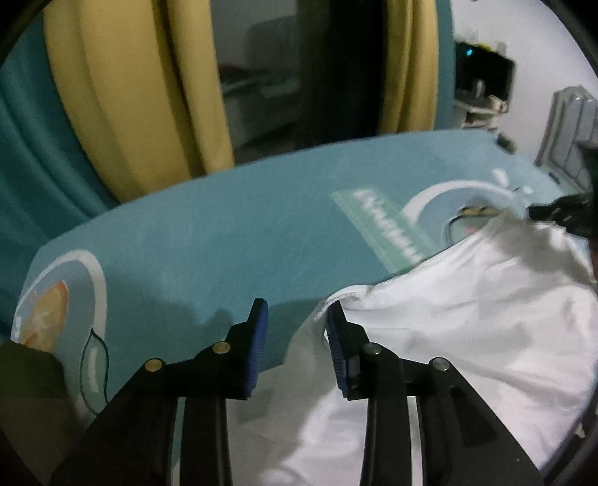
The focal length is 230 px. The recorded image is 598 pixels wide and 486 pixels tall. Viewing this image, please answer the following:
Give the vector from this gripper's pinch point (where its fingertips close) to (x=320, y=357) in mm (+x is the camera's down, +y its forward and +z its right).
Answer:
(41, 10, 16)

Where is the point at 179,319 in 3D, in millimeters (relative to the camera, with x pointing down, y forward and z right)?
(63, 170, -99)

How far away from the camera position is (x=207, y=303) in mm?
180

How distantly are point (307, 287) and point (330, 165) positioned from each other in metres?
0.20

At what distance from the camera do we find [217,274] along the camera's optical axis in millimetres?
199

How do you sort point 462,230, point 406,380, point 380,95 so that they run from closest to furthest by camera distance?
point 406,380 → point 462,230 → point 380,95

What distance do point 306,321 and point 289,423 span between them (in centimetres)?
7.5

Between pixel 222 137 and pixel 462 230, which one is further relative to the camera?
pixel 222 137

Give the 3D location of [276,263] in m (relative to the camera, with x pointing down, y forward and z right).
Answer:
(0.016, 0.204, -0.018)

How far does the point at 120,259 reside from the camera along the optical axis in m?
0.22

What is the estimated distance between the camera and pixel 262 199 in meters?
0.27

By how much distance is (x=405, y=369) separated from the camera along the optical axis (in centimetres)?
6.9

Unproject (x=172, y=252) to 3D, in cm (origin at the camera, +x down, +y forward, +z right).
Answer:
(0.8, 21.9, -13.1)

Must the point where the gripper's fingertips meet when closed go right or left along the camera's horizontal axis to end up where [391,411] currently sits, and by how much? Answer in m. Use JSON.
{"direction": "right", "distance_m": 0.027}

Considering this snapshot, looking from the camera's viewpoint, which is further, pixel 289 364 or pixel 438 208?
pixel 438 208

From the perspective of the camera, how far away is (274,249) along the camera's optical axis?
0.705 feet

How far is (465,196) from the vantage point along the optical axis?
256mm

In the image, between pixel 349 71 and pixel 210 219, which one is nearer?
pixel 210 219

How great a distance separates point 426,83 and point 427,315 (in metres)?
0.83

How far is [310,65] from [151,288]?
3.405 ft

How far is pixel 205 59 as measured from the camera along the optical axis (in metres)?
0.22

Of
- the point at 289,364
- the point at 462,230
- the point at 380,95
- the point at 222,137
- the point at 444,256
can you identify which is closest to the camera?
the point at 289,364

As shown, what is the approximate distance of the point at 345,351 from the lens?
0.08 meters

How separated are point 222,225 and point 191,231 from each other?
37 mm

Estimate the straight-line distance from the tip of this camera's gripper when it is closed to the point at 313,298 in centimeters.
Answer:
5.1

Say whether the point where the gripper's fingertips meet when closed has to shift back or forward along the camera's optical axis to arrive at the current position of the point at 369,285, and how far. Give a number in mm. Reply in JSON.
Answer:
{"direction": "forward", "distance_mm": 36}

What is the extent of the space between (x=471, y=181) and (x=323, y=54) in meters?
0.84
